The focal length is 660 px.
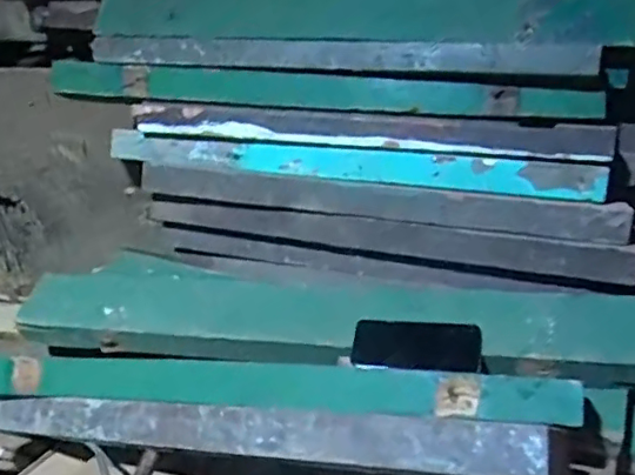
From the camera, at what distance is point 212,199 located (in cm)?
108.3

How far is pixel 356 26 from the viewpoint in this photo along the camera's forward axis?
126.4 centimetres

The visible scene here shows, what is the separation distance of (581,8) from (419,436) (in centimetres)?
65.1

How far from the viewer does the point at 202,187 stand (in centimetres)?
107.6

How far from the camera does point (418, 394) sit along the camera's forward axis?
743 millimetres

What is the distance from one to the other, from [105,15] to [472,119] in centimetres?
67.6

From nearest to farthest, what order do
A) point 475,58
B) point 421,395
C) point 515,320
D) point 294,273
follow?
point 421,395 → point 515,320 → point 475,58 → point 294,273

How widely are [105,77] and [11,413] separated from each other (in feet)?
1.862

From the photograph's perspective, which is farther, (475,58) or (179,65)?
(179,65)

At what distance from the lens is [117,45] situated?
1110 millimetres

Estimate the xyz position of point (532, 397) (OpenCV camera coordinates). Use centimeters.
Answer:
(23.6, 17.6, 72.0)

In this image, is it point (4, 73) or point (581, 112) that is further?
point (4, 73)

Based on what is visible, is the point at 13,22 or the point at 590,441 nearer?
the point at 590,441

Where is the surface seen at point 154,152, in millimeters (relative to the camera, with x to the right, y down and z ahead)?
(-275, -144, 1109)

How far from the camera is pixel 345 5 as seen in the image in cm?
123.6

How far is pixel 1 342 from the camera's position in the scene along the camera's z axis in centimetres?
153.5

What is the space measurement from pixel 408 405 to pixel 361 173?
1.316 feet

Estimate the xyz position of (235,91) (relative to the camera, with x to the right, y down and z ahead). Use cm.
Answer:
(-13.4, -24.0, 107.5)

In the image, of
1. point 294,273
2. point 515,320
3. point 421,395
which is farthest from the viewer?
point 294,273

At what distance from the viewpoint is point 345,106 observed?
40.43 inches

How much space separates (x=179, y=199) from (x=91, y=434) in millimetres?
401

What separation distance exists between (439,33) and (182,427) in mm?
796

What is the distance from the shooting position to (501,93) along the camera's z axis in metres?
0.963
